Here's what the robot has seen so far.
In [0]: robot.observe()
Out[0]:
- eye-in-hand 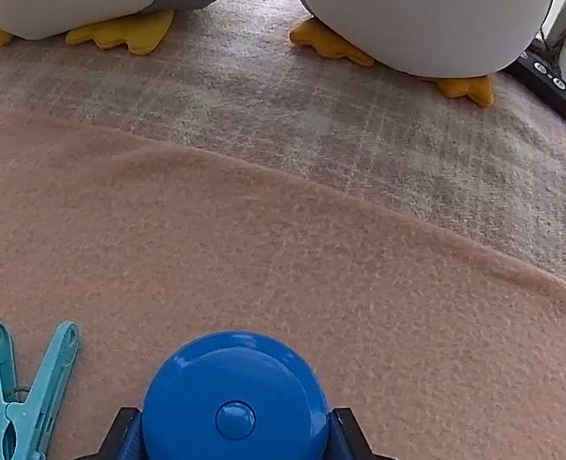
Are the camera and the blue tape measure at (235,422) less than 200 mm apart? yep
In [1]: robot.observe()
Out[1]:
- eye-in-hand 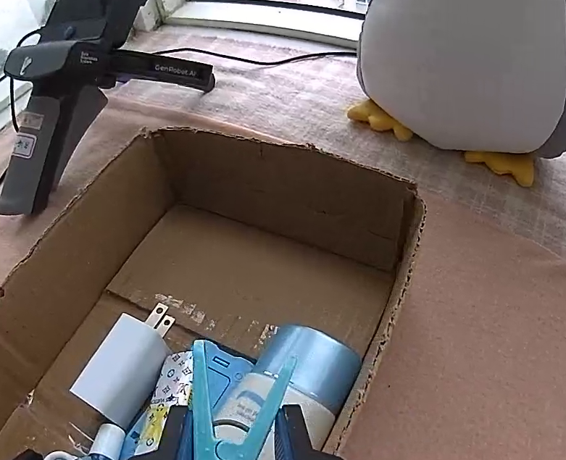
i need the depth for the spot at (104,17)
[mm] 289
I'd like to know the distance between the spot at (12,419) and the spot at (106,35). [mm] 263
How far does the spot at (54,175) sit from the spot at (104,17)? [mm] 129
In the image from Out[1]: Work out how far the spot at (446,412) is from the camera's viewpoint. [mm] 194
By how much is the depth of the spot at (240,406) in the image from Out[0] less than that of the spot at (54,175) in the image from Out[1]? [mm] 211
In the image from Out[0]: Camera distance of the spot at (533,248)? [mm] 163
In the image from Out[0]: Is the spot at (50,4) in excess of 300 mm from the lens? nope
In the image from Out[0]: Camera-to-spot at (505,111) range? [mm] 205
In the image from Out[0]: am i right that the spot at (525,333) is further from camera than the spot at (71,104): nope
